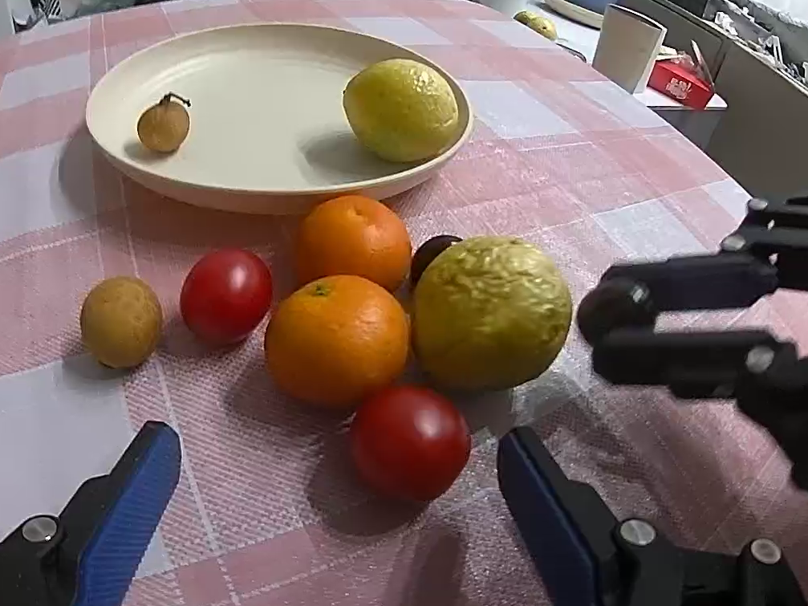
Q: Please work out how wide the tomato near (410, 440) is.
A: 1.4 inches
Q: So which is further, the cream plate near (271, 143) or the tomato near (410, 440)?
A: The cream plate
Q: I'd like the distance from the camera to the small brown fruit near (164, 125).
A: 9.6 inches
